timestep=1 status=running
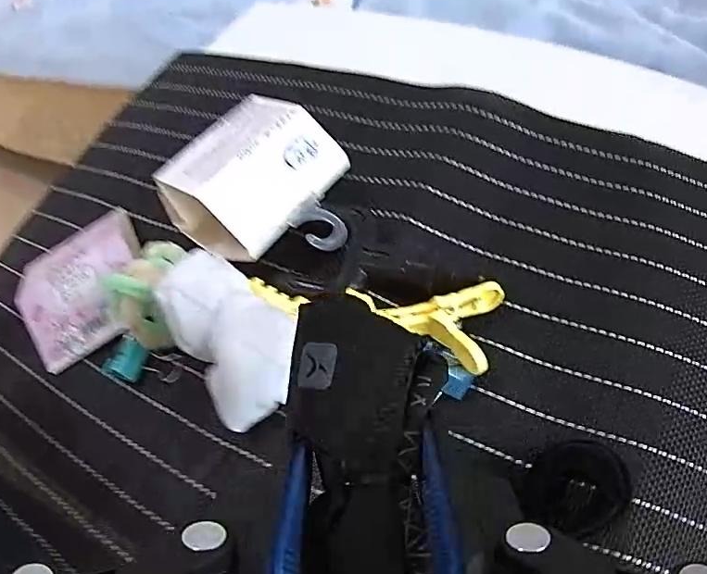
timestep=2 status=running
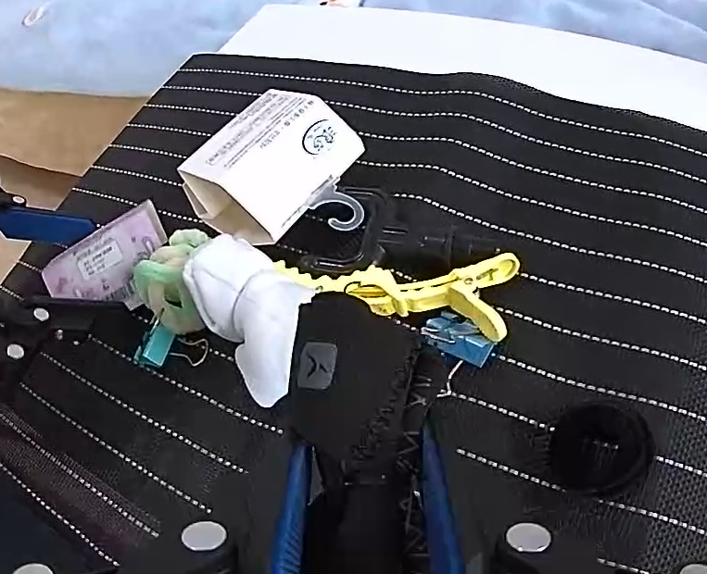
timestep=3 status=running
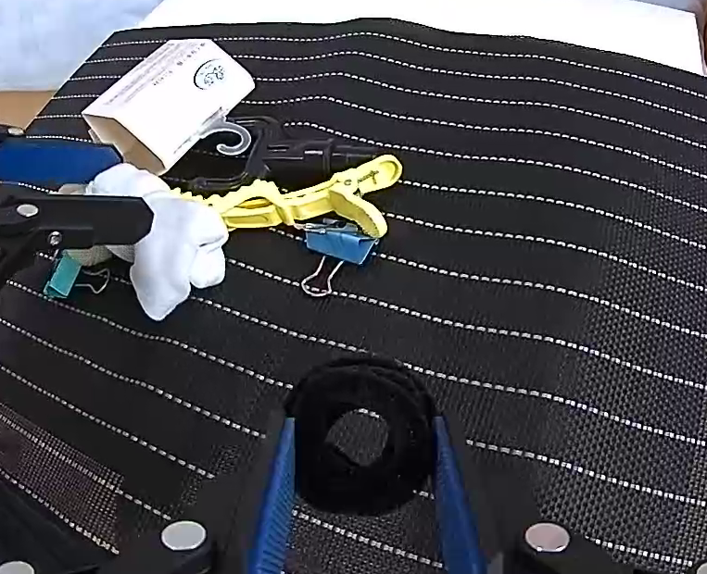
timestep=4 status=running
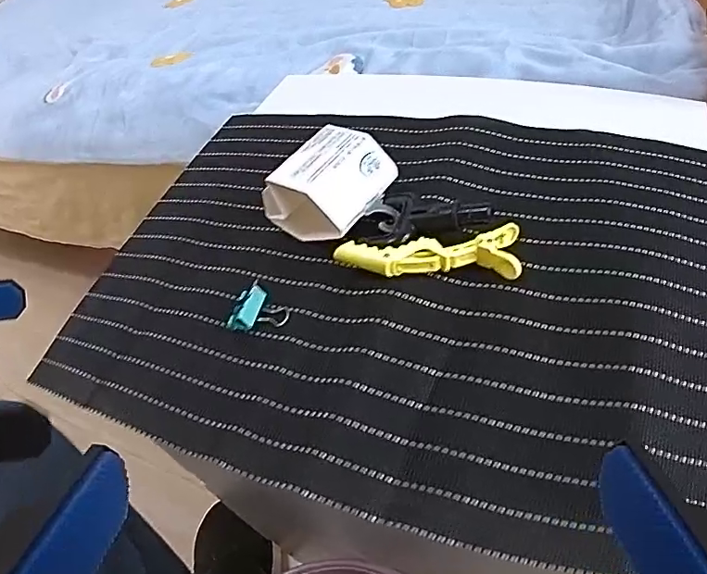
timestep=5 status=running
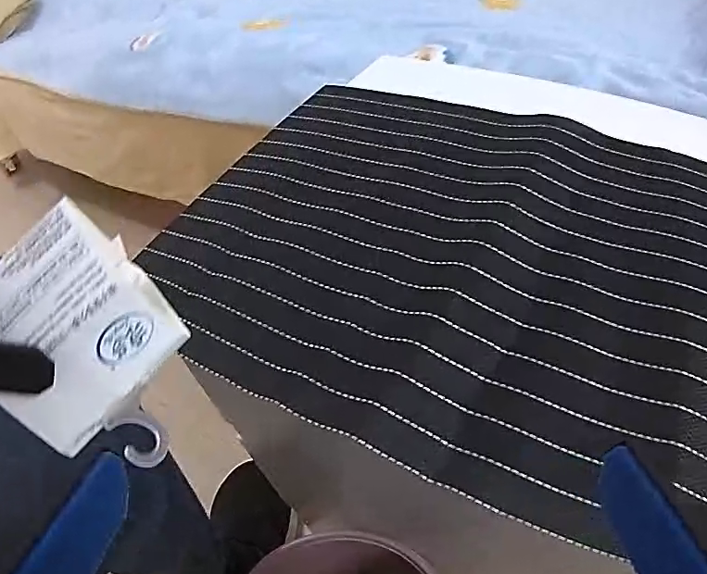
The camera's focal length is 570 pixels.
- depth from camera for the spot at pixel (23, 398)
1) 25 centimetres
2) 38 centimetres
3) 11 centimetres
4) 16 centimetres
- 4
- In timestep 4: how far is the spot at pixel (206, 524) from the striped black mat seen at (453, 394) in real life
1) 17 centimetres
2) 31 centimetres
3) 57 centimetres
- 3
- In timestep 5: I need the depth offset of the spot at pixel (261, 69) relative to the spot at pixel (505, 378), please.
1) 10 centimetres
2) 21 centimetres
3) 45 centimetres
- 3
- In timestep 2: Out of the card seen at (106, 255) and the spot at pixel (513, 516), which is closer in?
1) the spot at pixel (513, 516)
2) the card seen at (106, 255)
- 1
